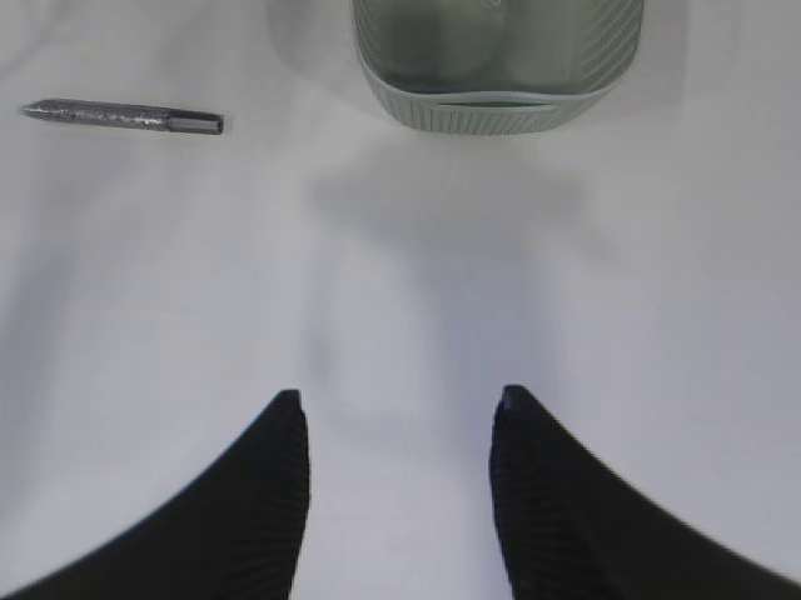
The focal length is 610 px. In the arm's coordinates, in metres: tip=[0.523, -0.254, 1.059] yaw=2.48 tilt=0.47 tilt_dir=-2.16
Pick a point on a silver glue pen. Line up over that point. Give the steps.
Silver glue pen: at (54, 109)
Going straight down, the gripper lands at: (403, 332)
Offset right in the image: about -0.226 m
Offset up in the image: about 0.147 m
Image right, in the arm's axes = (cos(yaw), sin(yaw)) = (cos(2.48), sin(2.48)) = (-0.789, 0.614)
Image up, in the arm's axes = (-sin(yaw), cos(yaw)) = (-0.614, -0.789)
Move = offset right * image right + offset up * image up = -0.226 * (-0.789, 0.614) + 0.147 * (-0.614, -0.789) = (0.088, -0.255) m
New position = tip + move = (0.523, -0.254) + (0.088, -0.255) = (0.611, -0.509) m
Length of the move = sqrt(0.088^2 + (-0.255)^2) = 0.270 m
Lined up to begin with (within 0.02 m)? 0.270 >= 0.02, so no
